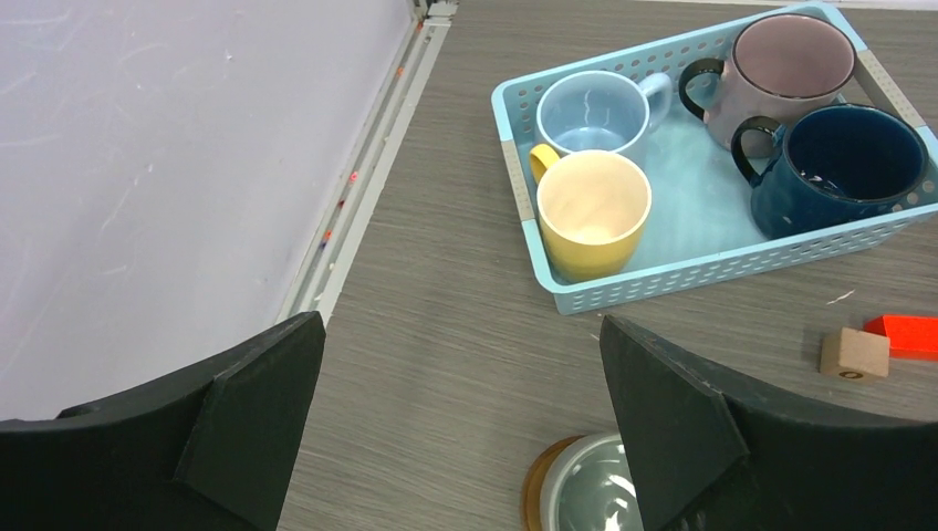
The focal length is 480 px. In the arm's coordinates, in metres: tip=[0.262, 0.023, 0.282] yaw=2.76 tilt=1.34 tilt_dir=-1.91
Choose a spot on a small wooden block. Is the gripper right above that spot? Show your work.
Small wooden block: at (854, 351)
Going straight down, the gripper lands at: (519, 436)
Gap right in the picture ≈ 0.245 m
Gap up in the picture ≈ 0.048 m
Picture right, in the arm's axes = (cos(yaw), sin(yaw)) = (cos(2.76), sin(2.76)) = (-0.928, 0.372)
Picture up, in the arm's axes = (-sin(yaw), cos(yaw)) = (-0.372, -0.928)
Move = gap right · picture right + gap up · picture up = 0.245 · (-0.928, 0.372) + 0.048 · (-0.372, -0.928) = (-0.245, 0.047) m
New position = tip + move = (0.262, 0.023) + (-0.245, 0.047) = (0.017, 0.070) m
Length of the move = √((-0.245)² + 0.047²) = 0.249 m
Lined up (within 0.02 m)? 0.249 ≥ 0.02, so no
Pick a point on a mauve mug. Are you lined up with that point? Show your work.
Mauve mug: at (787, 71)
Going straight down, the gripper lands at: (519, 436)
Gap right in the picture ≈ 0.234 m
Gap up in the picture ≈ 0.261 m
Picture right, in the arm's axes = (cos(yaw), sin(yaw)) = (cos(2.76), sin(2.76)) = (-0.928, 0.372)
Picture up, in the arm's axes = (-sin(yaw), cos(yaw)) = (-0.372, -0.928)
Move = gap right · picture right + gap up · picture up = 0.234 · (-0.928, 0.372) + 0.261 · (-0.372, -0.928) = (-0.314, -0.155) m
New position = tip + move = (0.262, 0.023) + (-0.314, -0.155) = (-0.052, -0.132) m
Length of the move = √((-0.314)² + (-0.155)²) = 0.350 m
Lined up (within 0.02 m)? 0.350 ≥ 0.02, so no
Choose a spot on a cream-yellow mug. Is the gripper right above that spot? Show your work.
Cream-yellow mug: at (594, 187)
Going straight down, the gripper lands at: (519, 436)
Gap right in the picture ≈ 0.070 m
Gap up in the picture ≈ 0.161 m
Picture right, in the arm's axes = (cos(yaw), sin(yaw)) = (cos(2.76), sin(2.76)) = (-0.928, 0.372)
Picture up, in the arm's axes = (-sin(yaw), cos(yaw)) = (-0.372, -0.928)
Move = gap right · picture right + gap up · picture up = 0.070 · (-0.928, 0.372) + 0.161 · (-0.372, -0.928) = (-0.125, -0.123) m
New position = tip + move = (0.262, 0.023) + (-0.125, -0.123) = (0.137, -0.100) m
Length of the move = √((-0.125)² + (-0.123)²) = 0.175 m
Lined up (within 0.02 m)? 0.175 ≥ 0.02, so no
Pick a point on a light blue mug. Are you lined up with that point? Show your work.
Light blue mug: at (601, 111)
Going straight down, the gripper lands at: (519, 436)
Gap right in the picture ≈ 0.091 m
Gap up in the picture ≈ 0.269 m
Picture right, in the arm's axes = (cos(yaw), sin(yaw)) = (cos(2.76), sin(2.76)) = (-0.928, 0.372)
Picture up, in the arm's axes = (-sin(yaw), cos(yaw)) = (-0.372, -0.928)
Move = gap right · picture right + gap up · picture up = 0.091 · (-0.928, 0.372) + 0.269 · (-0.372, -0.928) = (-0.185, -0.216) m
New position = tip + move = (0.262, 0.023) + (-0.185, -0.216) = (0.077, -0.193) m
Length of the move = √((-0.185)² + (-0.216)²) = 0.284 m
Lined up (within 0.02 m)? 0.284 ≥ 0.02, so no
